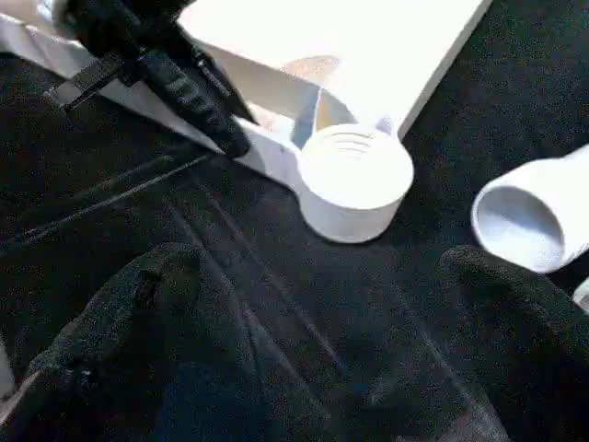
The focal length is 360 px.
[request] Okay, the spot at [5, 60] versus the spot at [450, 328]: which one's closer to the camera?
[reply] That would be the spot at [450, 328].
[request] So how far away from us is the spot at [295, 59] in this picture?
[reply] Depth: 30.9 centimeters.
[request] Range to the spot at [490, 63]?
[reply] Somewhere near 33.1 centimeters.
[request] In this picture, how far from the camera is the spot at [112, 62]?
[reply] Looks like 19.5 centimeters.
